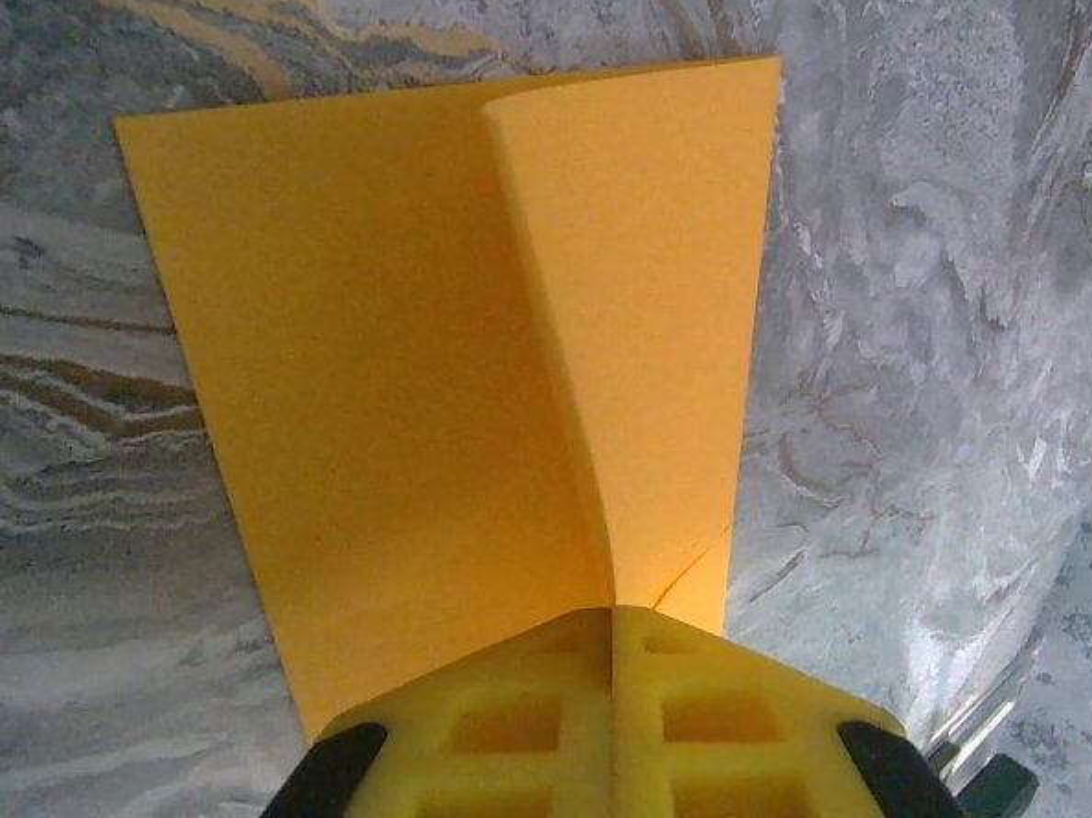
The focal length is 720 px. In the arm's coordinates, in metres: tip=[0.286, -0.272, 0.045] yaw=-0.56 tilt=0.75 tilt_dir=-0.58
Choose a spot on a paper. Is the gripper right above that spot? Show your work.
Paper: at (423, 359)
Going straight down, the gripper lands at: (477, 541)
Offset right in the image ≈ -0.005 m
Offset up in the image ≈ 0.033 m
Image right, in the arm's axes = (cos(yaw), sin(yaw)) = (cos(-0.56), sin(-0.56)) = (0.847, -0.531)
Image up, in the arm's axes = (-sin(yaw), cos(yaw)) = (0.531, 0.847)
Move = offset right × image right + offset up × image up = -0.005 × (0.847, -0.531) + 0.033 × (0.531, 0.847) = (0.013, 0.031) m
Target = tip + move = (0.286, -0.272) + (0.013, 0.031) = (0.299, -0.241) m
Length of the move = √(0.013² + 0.031²) = 0.034 m
Lined up (within 0.02 m)? 0.034 ≥ 0.02, so no
